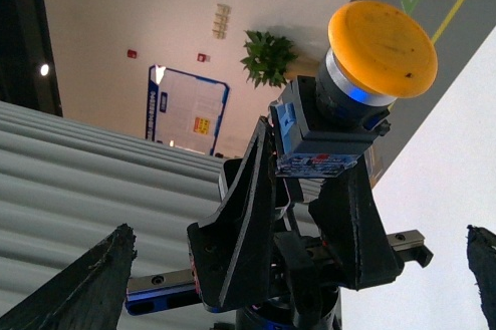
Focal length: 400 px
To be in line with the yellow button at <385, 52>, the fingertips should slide 29 mm right.
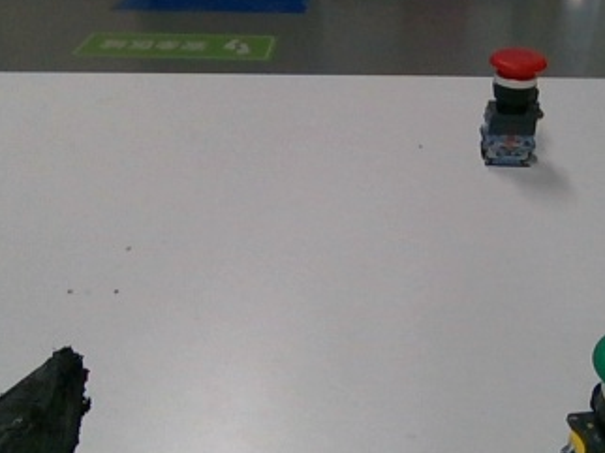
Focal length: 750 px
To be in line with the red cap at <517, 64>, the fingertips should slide 116 mm right.
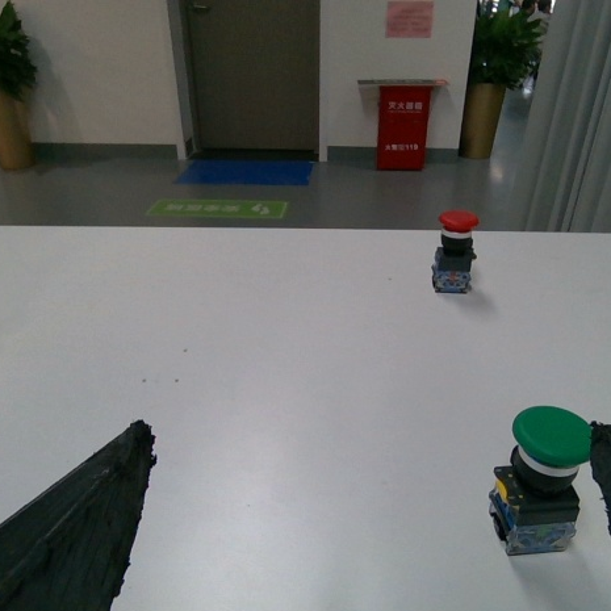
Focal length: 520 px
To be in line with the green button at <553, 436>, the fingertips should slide 97 mm right.
